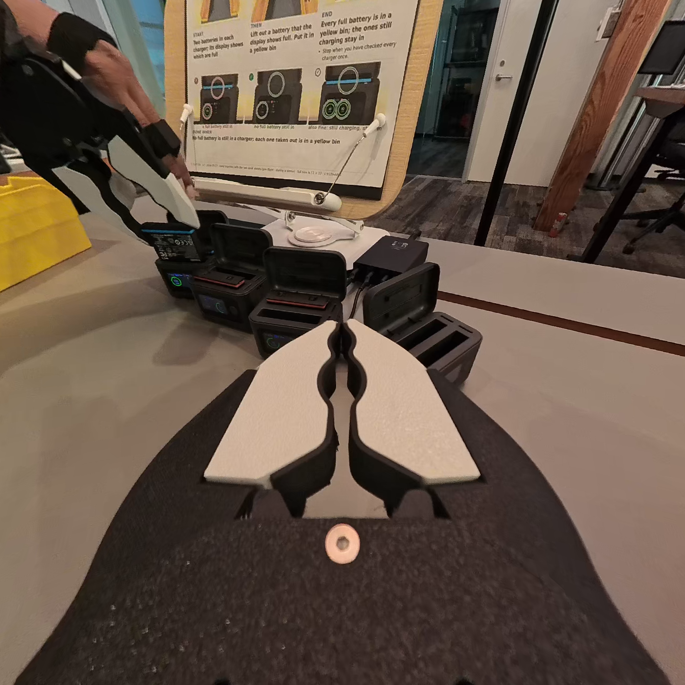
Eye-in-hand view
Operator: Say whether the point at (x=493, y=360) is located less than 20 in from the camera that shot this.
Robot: yes
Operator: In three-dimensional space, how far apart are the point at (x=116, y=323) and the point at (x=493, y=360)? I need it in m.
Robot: About 0.40 m.
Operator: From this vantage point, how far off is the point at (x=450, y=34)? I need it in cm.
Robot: The point at (x=450, y=34) sits about 339 cm away.
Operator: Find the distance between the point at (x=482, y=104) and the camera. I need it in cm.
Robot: Roughly 294 cm from the viewpoint.
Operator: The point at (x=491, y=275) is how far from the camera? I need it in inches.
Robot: 15 in, roughly.
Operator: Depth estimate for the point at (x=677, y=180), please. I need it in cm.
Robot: It's 318 cm away.
